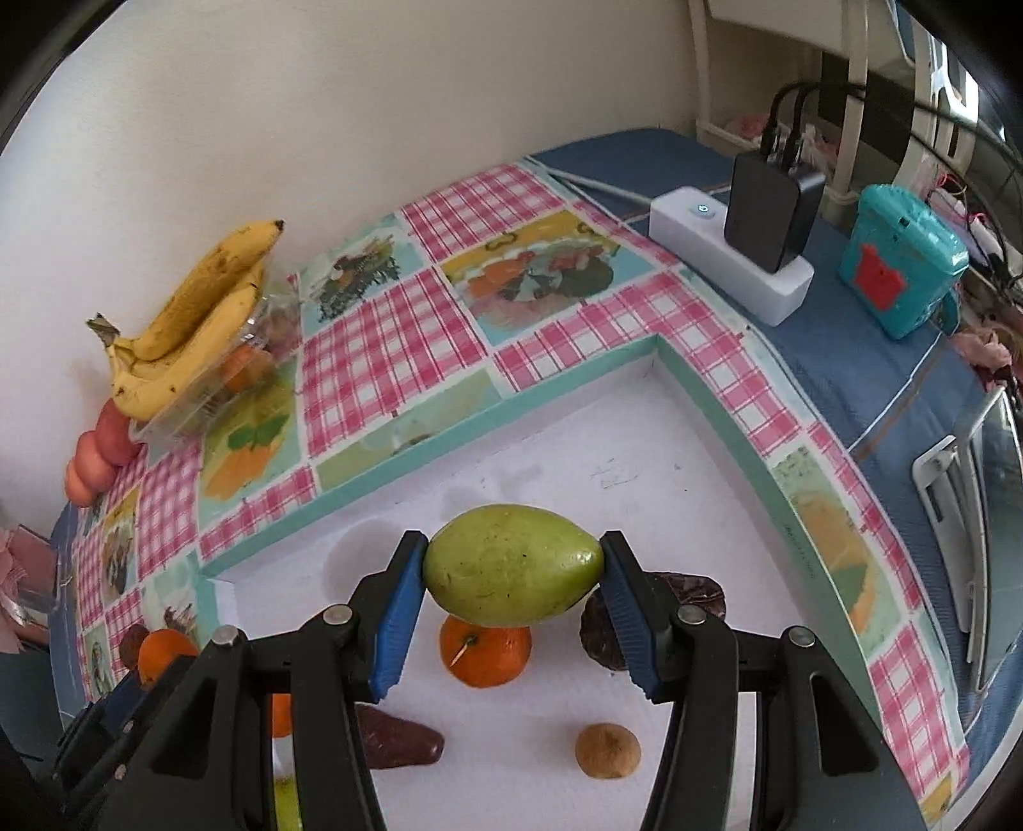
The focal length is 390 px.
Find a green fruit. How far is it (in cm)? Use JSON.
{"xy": [499, 564], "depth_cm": 9.3}
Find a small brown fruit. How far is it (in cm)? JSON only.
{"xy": [609, 751], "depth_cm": 9.9}
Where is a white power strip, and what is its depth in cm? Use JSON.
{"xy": [687, 220], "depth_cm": 19.1}
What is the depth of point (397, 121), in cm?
24.8
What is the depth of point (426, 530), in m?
0.169
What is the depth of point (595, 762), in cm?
9.9
